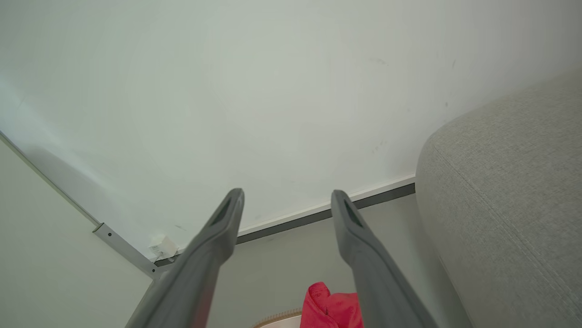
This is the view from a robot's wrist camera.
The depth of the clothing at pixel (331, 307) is 41 cm.
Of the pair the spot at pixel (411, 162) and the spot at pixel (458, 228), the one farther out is the spot at pixel (411, 162).
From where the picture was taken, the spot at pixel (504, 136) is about 27 cm away.
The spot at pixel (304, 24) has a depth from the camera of 49 cm.
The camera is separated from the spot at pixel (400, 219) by 67 cm.
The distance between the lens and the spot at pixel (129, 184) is 83 cm.
